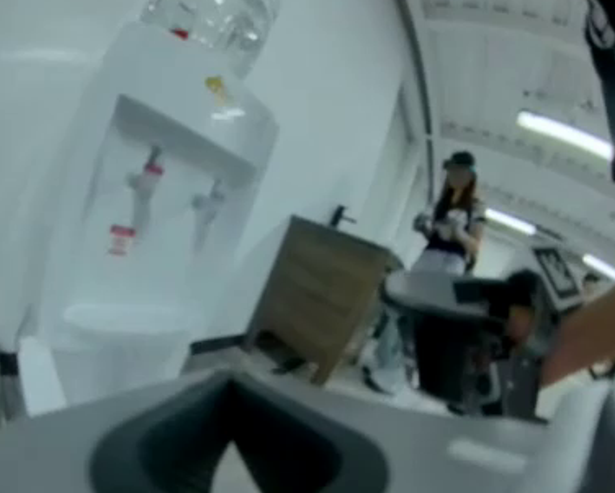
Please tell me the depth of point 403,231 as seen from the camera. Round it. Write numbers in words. Three hundred eighty-seven centimetres
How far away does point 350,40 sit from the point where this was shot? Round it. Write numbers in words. One hundred ten centimetres
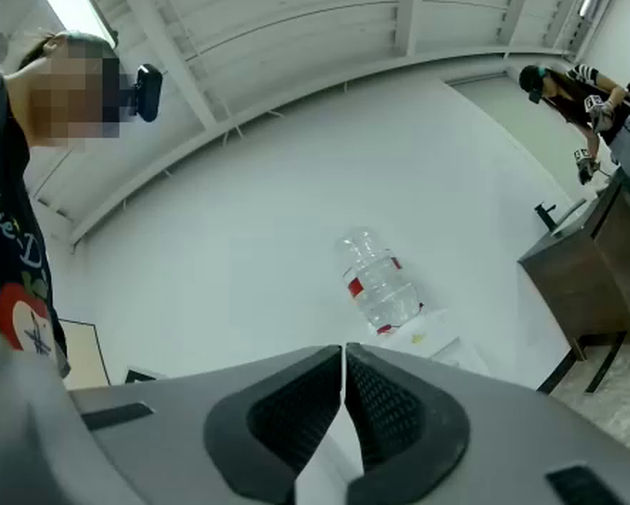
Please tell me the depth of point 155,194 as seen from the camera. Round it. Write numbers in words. One hundred fifty-six centimetres
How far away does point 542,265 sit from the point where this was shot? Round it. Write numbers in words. Seventy-five centimetres
